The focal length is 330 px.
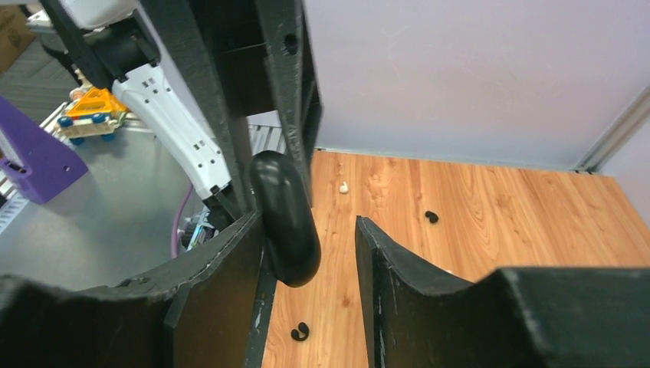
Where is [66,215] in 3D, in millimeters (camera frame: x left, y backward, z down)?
(480, -612, 63)

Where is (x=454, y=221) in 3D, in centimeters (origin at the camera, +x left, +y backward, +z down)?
(-25.7, -63.6, 7.6)

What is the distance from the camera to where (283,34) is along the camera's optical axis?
153mm

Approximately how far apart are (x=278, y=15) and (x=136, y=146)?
71.6 centimetres

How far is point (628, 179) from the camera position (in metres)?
0.698

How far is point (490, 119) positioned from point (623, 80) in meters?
0.239

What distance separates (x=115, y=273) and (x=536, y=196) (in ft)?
2.672

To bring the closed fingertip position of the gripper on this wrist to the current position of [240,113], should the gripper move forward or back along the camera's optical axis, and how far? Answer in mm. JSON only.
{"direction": "forward", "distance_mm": 46}

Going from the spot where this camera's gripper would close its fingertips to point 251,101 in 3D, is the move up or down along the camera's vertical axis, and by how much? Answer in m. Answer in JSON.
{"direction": "up", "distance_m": 0.068}

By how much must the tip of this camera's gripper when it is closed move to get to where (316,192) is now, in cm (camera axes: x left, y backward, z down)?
(0.5, -52.5, 0.4)

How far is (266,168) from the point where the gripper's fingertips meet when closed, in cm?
3.1

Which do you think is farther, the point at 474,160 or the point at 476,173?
the point at 474,160

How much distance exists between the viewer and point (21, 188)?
2.015ft

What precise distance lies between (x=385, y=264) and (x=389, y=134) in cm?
72.1

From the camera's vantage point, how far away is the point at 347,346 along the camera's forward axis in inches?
18.89

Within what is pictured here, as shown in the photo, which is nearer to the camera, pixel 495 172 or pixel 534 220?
pixel 534 220

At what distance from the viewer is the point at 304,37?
0.172m

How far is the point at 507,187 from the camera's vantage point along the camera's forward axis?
0.700 meters

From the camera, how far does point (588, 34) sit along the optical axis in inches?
22.80

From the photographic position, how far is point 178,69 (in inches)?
6.12

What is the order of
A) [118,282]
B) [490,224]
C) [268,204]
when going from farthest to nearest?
[490,224], [118,282], [268,204]

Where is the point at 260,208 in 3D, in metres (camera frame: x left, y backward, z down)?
(0.028, -0.151, 0.012)

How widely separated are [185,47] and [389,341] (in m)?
0.148

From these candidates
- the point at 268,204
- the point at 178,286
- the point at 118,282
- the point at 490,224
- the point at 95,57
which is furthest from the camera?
the point at 490,224

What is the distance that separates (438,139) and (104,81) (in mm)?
663

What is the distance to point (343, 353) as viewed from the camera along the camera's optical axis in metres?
0.473

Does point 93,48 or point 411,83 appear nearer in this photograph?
point 93,48
